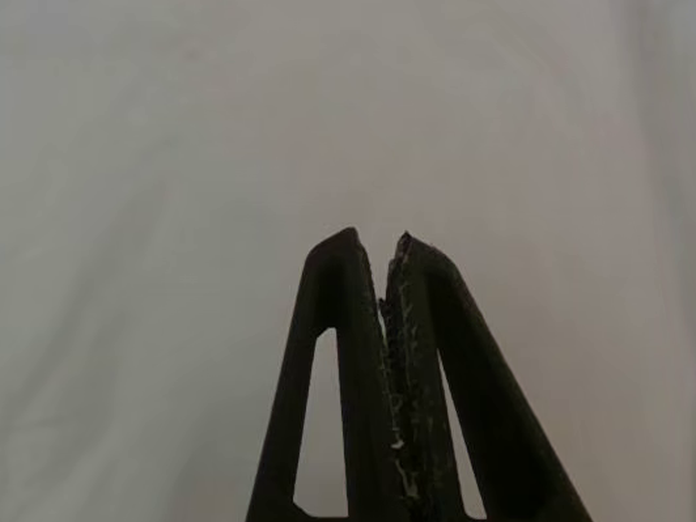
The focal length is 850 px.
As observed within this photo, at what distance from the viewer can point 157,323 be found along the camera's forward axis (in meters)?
0.191

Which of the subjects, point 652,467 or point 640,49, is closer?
point 652,467

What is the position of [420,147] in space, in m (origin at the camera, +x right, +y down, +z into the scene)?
(0.018, -0.029, 0.214)

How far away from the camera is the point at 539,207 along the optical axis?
8.34 inches

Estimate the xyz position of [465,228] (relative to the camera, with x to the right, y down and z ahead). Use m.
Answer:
(0.028, -0.008, 0.207)

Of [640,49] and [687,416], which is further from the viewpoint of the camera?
[640,49]

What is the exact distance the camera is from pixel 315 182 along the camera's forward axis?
8.10 inches

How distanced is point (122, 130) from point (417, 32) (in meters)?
0.085

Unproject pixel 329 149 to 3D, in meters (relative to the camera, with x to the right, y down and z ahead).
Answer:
(-0.005, -0.028, 0.210)

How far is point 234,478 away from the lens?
0.183 m

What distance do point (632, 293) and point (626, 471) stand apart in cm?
4.3

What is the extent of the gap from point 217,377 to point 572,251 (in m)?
0.091

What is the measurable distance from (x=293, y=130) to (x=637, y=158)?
0.292ft

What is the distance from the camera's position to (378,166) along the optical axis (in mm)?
210

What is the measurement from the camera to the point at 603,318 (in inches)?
7.95

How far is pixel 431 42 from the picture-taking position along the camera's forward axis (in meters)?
0.231

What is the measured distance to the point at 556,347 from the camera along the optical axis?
0.199 metres

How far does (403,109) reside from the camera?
219 millimetres

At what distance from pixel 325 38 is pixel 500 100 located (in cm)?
4.9

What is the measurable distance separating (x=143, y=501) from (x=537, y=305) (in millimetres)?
101

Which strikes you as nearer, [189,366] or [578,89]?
[189,366]
